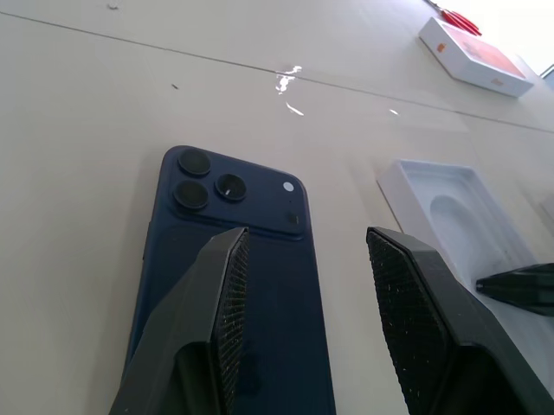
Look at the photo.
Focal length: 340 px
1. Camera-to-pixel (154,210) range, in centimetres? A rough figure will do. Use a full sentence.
From the lens, pixel (154,210) is about 14 centimeters away.
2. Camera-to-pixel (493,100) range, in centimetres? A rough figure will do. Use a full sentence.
From the lens, pixel (493,100) is about 46 centimeters away.
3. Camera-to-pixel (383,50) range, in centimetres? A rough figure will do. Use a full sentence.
From the lens, pixel (383,50) is about 39 centimeters away.
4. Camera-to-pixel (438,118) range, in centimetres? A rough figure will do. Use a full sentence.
From the lens, pixel (438,118) is about 35 centimeters away.
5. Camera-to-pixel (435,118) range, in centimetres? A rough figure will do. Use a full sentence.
From the lens, pixel (435,118) is about 34 centimeters away.
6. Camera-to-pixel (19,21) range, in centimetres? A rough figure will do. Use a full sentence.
From the lens, pixel (19,21) is about 18 centimeters away.
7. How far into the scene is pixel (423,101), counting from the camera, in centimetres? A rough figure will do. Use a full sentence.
By my estimate, pixel (423,101) is 35 centimeters from the camera.
